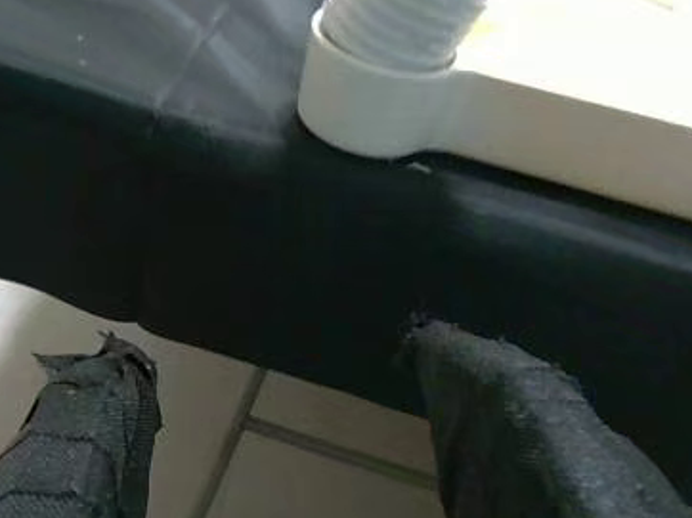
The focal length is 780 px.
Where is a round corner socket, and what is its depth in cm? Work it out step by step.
Pixel: (367, 109)
Edges: (304, 68), (437, 126)
Apparent size = √((437 - 304)² + (126 - 68)²) = 145 px
Physical size ≈ 4.7 cm
Depth = focal length · physical size / apparent size = 780 · 4.7 / 145 = 25.3 cm
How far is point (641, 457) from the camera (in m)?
0.071
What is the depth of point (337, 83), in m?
0.244
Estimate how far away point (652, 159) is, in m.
0.253
